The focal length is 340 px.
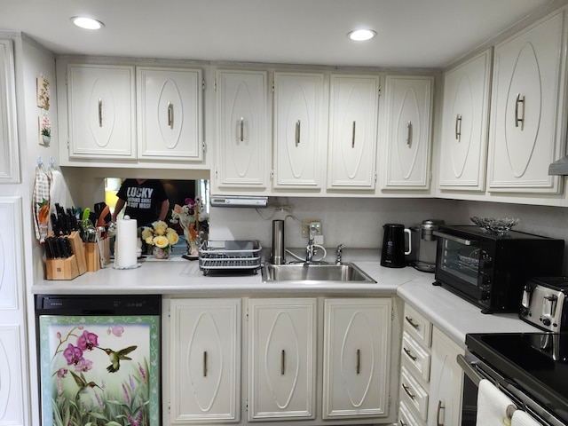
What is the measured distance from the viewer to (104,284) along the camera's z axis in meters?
1.88

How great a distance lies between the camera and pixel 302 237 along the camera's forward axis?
2562 millimetres

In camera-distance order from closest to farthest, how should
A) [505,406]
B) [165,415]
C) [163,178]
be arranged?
[505,406]
[165,415]
[163,178]

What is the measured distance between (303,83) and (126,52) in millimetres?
1095

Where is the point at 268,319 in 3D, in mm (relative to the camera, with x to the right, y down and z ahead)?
(-90, 613, 1965)

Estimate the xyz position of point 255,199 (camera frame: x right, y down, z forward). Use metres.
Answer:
(-0.19, -0.09, 2.22)

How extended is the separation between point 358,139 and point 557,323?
4.67ft

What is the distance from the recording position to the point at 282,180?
7.32ft

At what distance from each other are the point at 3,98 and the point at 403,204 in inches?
101

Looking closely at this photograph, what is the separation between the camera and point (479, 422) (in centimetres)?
114

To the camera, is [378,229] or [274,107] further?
[378,229]

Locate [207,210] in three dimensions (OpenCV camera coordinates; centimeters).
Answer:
(-58, -2, 256)

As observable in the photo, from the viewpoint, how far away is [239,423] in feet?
6.64

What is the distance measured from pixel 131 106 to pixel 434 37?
5.90ft

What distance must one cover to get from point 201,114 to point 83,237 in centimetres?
106

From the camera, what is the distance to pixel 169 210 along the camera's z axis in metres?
2.56

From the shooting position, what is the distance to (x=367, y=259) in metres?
2.57

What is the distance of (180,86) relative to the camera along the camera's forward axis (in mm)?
2150

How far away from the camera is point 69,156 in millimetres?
2139

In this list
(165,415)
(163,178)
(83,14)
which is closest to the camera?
(83,14)

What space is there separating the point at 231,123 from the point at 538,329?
1.90 m

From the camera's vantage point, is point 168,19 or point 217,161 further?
point 217,161

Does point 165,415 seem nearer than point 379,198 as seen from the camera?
Yes
